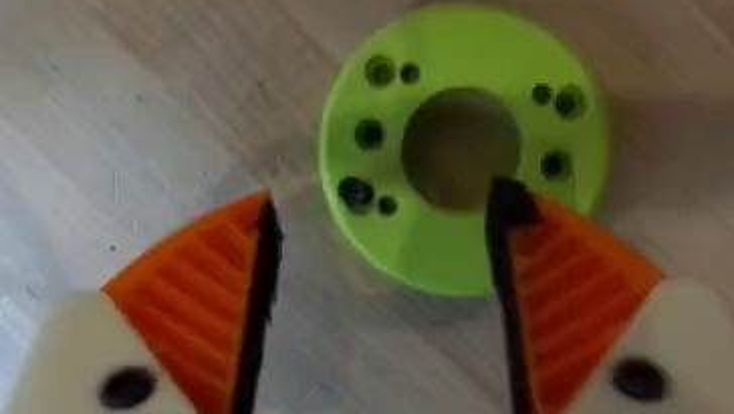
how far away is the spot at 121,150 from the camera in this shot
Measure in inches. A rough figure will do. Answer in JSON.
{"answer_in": 10}

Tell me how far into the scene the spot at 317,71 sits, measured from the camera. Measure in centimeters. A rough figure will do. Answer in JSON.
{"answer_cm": 24}

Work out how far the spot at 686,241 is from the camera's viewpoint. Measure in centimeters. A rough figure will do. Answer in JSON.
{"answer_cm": 24}

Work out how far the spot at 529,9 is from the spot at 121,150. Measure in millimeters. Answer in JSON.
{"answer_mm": 143}

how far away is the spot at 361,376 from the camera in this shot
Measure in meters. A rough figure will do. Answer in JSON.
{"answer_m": 0.25}

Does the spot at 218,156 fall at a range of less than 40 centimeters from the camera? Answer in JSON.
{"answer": true}

